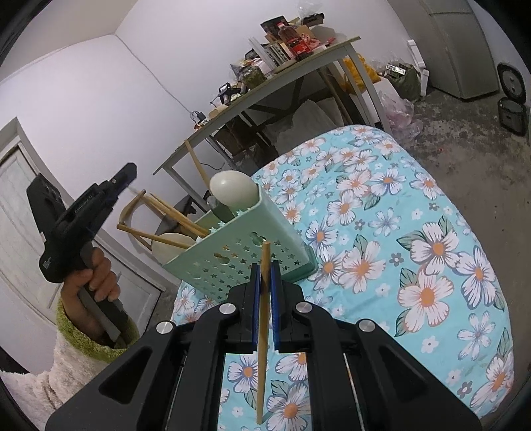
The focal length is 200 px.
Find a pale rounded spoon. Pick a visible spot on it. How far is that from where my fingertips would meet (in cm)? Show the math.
Where the fingertips would meet: at (265, 275), depth ≈ 12.9 cm
Pale rounded spoon: at (232, 189), depth ≈ 22.3 cm
Forward = object depth - fingertip depth = 22.3 - 12.9 = 9.4 cm
Right of the fingertips ≈ -3.6 cm
Down from the fingertips ≈ -7.0 cm
Total distance = √(forward² + right² + down²) = √(9.4² + (-3.6)² + (-7.0)²) = 12.3 cm
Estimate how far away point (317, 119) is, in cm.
117.7
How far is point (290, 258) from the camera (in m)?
0.268
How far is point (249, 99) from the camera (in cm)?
69.4
